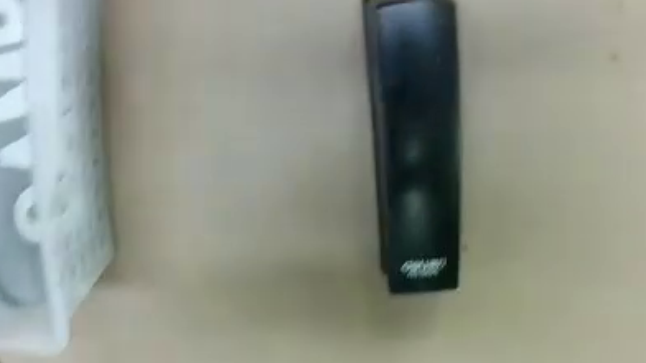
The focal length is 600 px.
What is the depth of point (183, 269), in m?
0.269
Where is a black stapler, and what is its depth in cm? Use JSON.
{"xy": [411, 142], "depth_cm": 20.1}
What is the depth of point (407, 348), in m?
0.273
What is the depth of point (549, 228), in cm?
25.1
